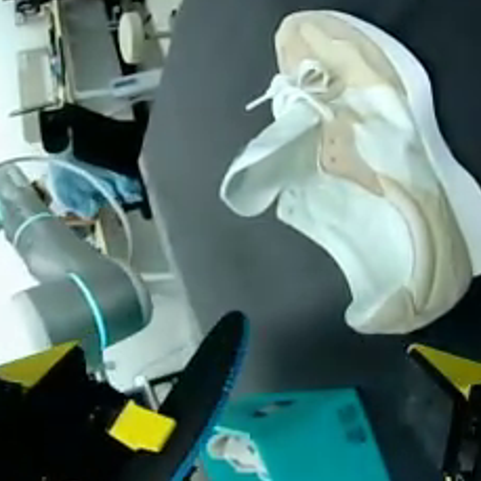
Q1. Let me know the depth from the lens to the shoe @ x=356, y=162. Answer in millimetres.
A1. 275

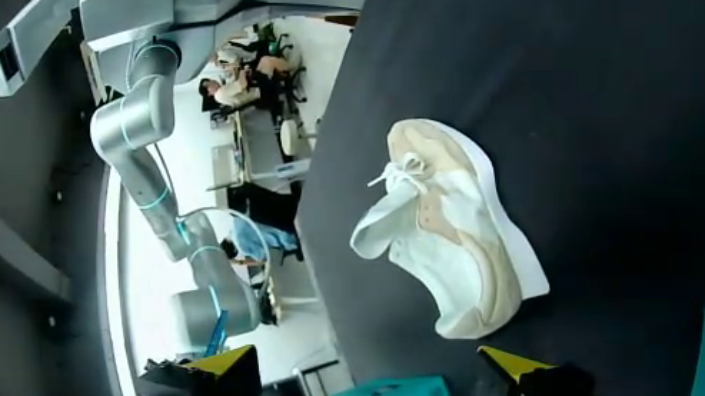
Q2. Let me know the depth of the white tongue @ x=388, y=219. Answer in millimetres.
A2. 278

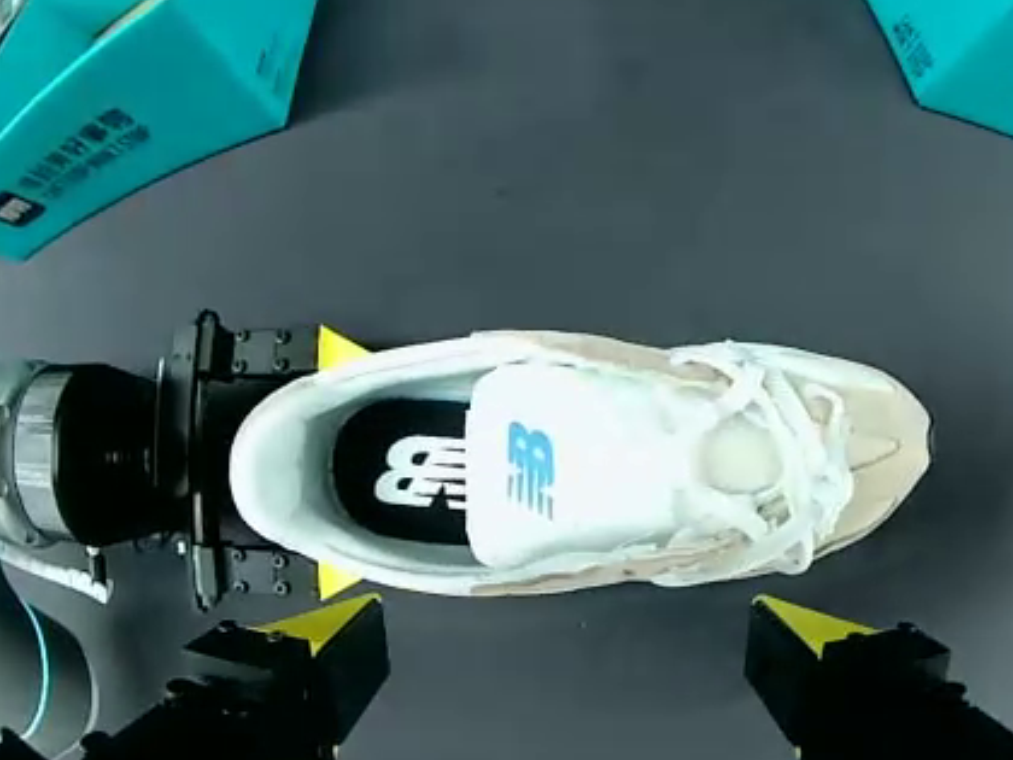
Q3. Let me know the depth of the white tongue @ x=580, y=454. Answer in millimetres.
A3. 146

